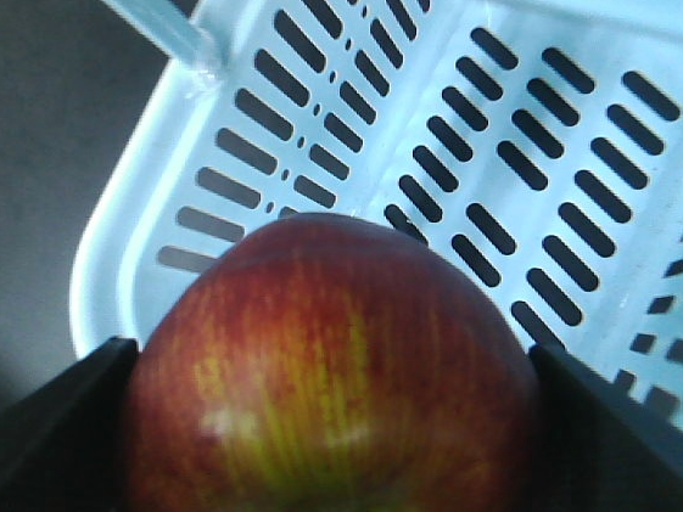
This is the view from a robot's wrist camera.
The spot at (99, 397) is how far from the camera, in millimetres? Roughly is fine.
98 mm
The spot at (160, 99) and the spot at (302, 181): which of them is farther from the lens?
the spot at (302, 181)
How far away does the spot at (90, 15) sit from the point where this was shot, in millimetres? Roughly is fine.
442 mm
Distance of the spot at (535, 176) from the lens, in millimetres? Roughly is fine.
305 mm
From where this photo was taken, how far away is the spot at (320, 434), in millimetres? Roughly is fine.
81 mm
